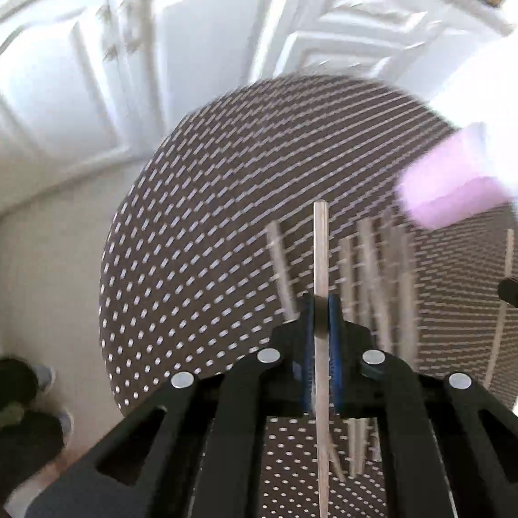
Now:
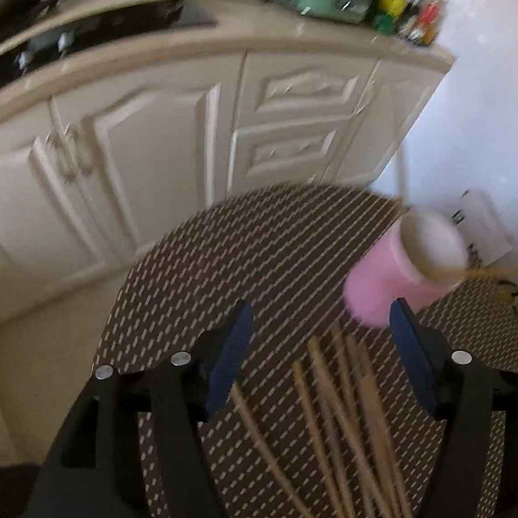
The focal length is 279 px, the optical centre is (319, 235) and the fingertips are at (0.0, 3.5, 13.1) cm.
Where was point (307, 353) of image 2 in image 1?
[357, 234]
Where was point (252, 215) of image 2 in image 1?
[312, 94]
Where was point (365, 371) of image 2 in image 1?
[406, 267]
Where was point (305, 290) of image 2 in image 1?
[361, 173]
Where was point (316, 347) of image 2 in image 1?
[368, 228]
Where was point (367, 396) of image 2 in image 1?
[405, 296]
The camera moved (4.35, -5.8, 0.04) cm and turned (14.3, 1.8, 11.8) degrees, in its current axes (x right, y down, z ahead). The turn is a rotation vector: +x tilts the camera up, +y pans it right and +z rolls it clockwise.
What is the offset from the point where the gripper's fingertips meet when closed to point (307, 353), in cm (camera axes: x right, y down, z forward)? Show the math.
Same point in image 1: (357, 234)
Lens distortion: too large to triangulate
Depth ~ 25.0 cm
Right of the camera ~ -1.1 cm
Down from the camera ~ 11.4 cm
From the fingertips = (right, down, depth) - fingertips = (-1.1, 11.4, 25.0) - (0.0, 3.5, 13.1) = (-1.1, 7.9, 11.9) cm
If I closed now, would that point be between the fingertips? no
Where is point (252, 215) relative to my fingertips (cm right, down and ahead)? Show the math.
Same point in image 1: (312, 94)
Lens distortion: too large to triangulate
Depth ~ 31.6 cm
Right of the camera ~ -7.8 cm
Down from the camera ~ -2.4 cm
From the fingertips = (right, down, depth) - fingertips = (-7.8, -2.4, 31.6) - (0.0, 3.5, 13.1) = (-7.8, -5.9, 18.5) cm
If I closed now, would that point be between the fingertips? no
